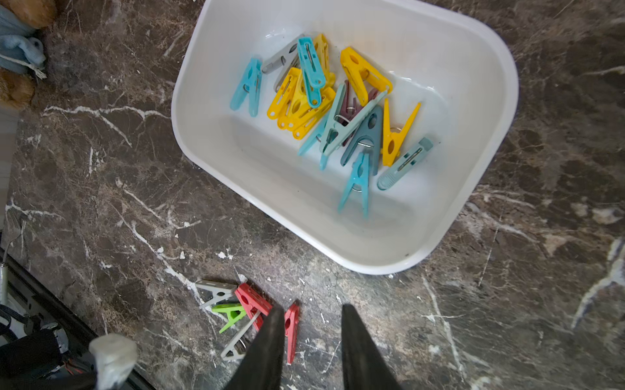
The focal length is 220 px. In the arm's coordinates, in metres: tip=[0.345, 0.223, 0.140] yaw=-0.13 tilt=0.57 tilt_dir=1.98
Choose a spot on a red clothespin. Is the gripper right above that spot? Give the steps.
Red clothespin: pixel (291, 316)
Where the gripper would land: (353, 250)
Offset right in the picture: about -0.062 m
Offset up in the picture: about -0.067 m
Picture right, in the arm's axes = (cos(yaw), sin(yaw)) = (cos(-0.13), sin(-0.13)) = (0.992, -0.130)
Picture up, in the arm's axes = (-sin(yaw), cos(yaw)) = (0.130, 0.992)
Move = offset right * picture right + offset up * picture up = -0.062 * (0.992, -0.130) + (-0.067) * (0.130, 0.992) = (-0.070, -0.058) m
New position = tip + move = (0.345, 0.223) + (-0.070, -0.058) = (0.275, 0.165) m
Length of the move = sqrt((-0.070)^2 + (-0.058)^2) = 0.091 m
Lined up (within 0.02 m)? 0.091 >= 0.02, so no
